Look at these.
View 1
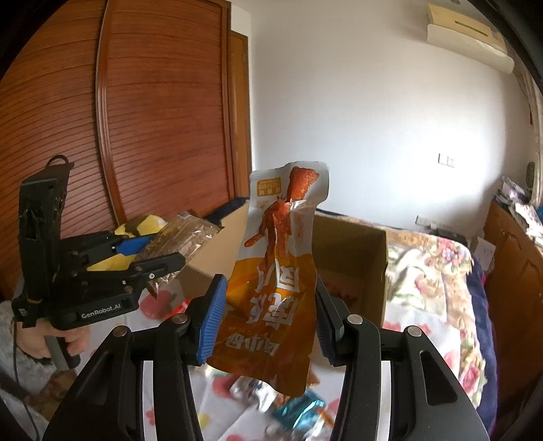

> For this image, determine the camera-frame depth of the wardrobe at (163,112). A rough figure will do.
Approximately 725 millimeters.
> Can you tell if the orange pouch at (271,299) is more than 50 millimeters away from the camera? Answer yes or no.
Yes.
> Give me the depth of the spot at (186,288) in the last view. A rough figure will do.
The spot at (186,288) in the last view sits about 315 millimeters away.
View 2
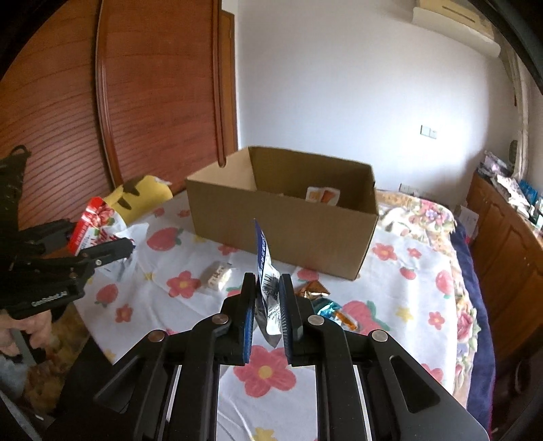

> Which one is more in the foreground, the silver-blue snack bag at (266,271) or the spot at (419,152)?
It looks like the silver-blue snack bag at (266,271) is nearer.
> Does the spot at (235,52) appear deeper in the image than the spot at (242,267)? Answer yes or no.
Yes.
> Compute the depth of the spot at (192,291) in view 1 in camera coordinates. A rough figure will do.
About 306 millimeters from the camera.
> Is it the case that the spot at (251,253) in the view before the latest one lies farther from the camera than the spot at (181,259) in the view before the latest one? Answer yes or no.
No.
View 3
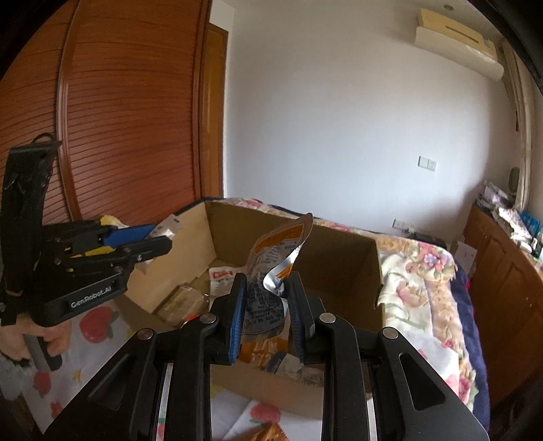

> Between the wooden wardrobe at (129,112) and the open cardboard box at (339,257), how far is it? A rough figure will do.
roughly 855 millimeters
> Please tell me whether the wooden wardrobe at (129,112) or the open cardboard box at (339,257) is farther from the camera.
It would be the wooden wardrobe.
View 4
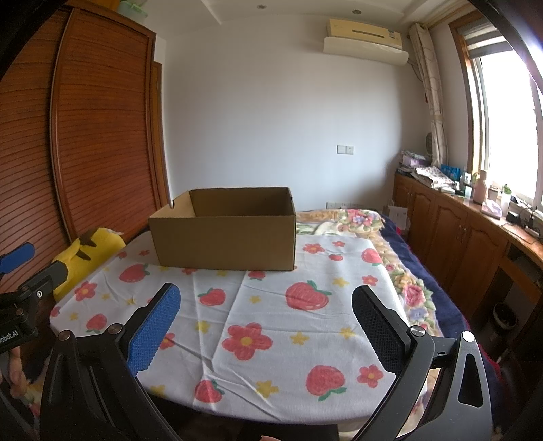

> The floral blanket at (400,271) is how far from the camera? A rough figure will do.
751 millimeters from the camera.
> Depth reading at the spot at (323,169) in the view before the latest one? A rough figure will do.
About 1728 millimeters from the camera.
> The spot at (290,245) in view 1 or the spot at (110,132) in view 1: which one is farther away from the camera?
That's the spot at (110,132) in view 1.
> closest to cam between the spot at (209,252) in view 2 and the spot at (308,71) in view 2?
The spot at (209,252) in view 2 is nearer the lens.
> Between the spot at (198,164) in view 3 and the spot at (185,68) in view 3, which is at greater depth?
I'd go with the spot at (198,164) in view 3.
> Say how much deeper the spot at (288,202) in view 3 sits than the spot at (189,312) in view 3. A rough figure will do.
Roughly 1750 millimeters.
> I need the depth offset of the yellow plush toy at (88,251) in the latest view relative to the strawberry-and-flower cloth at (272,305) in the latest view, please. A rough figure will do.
Close to 229 millimeters.
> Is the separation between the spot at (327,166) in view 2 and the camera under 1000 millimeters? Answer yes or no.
Yes.
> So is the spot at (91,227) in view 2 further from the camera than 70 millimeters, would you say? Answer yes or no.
Yes.
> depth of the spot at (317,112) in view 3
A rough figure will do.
Somewhere near 1538 millimeters.
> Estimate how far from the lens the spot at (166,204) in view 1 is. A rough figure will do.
It's roughly 881 millimeters from the lens.
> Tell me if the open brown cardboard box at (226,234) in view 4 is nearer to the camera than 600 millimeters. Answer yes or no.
Yes.
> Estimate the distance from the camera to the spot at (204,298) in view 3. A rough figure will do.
296 millimeters, roughly.
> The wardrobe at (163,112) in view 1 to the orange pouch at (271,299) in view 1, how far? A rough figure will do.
That's roughly 922 millimeters.
